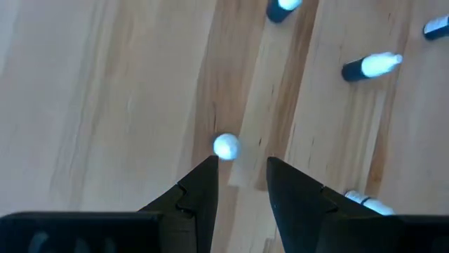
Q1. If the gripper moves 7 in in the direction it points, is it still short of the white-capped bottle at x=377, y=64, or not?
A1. No

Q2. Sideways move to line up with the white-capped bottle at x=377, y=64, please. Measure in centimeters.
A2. Lining my fingers up with the white-capped bottle at x=377, y=64 takes a sideways move of 10.8 cm right.

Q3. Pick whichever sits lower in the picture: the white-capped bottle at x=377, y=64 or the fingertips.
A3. The fingertips are lower in the picture.

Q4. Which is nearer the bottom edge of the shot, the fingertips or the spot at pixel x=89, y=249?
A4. The spot at pixel x=89, y=249 is closer to the bottom edge than the fingertips.

